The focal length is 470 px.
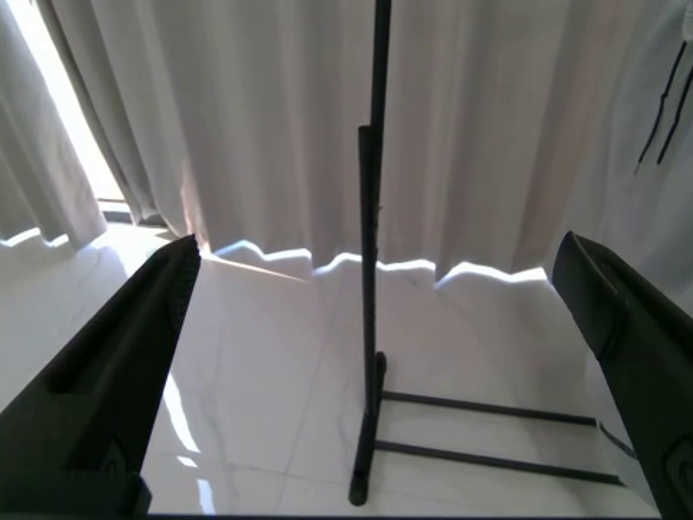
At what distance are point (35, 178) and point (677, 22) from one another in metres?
1.800

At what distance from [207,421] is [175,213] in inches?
32.28

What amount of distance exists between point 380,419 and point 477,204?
709 millimetres

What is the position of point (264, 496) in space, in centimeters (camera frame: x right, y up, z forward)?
(-17.7, -51.3, 100.5)

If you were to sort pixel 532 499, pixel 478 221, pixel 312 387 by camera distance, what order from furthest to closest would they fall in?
pixel 478 221 → pixel 312 387 → pixel 532 499

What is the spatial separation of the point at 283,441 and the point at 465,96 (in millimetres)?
994

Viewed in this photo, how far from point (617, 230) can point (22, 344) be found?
155.2cm

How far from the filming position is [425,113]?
1303mm

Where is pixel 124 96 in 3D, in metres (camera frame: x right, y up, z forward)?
(-0.687, 0.508, 1.435)

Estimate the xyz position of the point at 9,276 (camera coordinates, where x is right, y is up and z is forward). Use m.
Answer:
(-1.188, -0.059, 1.615)

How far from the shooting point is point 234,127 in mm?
1417

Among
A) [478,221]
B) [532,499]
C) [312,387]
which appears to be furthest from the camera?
[478,221]

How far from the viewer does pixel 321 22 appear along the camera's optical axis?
1200mm

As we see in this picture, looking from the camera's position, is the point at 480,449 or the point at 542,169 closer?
the point at 480,449

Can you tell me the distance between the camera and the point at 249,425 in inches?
45.03

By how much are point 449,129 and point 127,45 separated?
94.6 centimetres

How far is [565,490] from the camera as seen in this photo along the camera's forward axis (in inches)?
39.62

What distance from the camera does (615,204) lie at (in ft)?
2.380

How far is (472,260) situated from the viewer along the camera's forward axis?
1.572 metres

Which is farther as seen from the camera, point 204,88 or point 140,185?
point 140,185

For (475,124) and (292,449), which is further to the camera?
(475,124)

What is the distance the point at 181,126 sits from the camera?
55.84 inches

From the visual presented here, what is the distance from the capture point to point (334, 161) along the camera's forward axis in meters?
1.441
